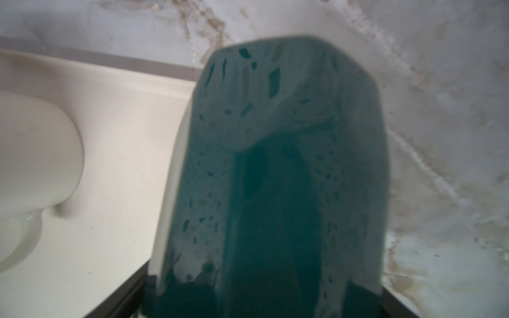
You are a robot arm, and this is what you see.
1. Tell me whether the white mug is left or right of the end effector.
left
2. how far is the white mug off the gripper line vertically in the hand cam
40 mm up
